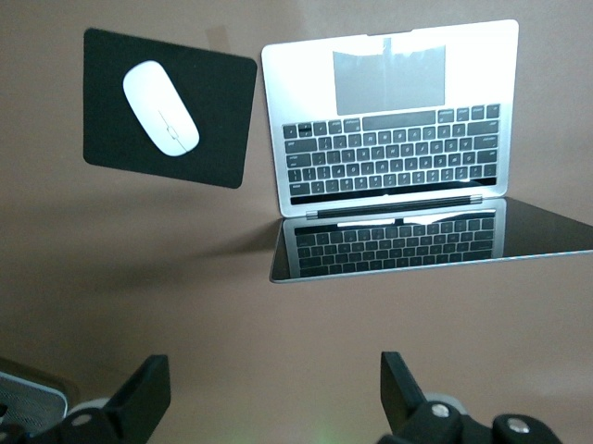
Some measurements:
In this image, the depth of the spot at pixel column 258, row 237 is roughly 49.5 cm.
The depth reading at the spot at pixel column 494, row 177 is 46.7 cm.
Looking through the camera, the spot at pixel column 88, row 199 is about 47.8 cm away.
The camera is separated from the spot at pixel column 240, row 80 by 43.6 cm.
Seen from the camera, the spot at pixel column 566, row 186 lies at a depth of 47.9 cm.
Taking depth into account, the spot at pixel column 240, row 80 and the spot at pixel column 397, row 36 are 19.4 cm apart.
